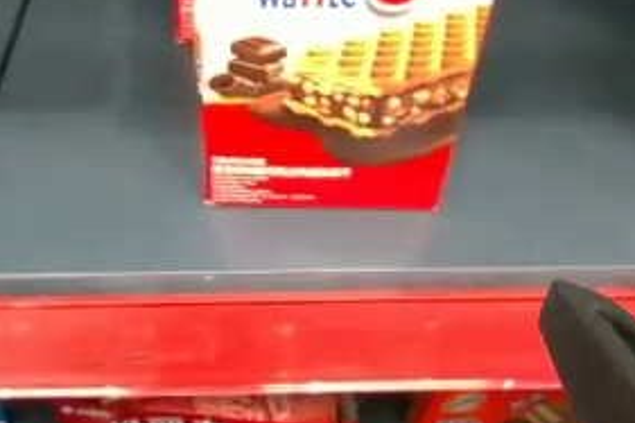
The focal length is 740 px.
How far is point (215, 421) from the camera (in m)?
0.600
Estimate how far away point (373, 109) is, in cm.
26.8
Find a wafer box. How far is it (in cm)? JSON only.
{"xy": [346, 50], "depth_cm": 25.3}
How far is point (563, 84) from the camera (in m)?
0.367
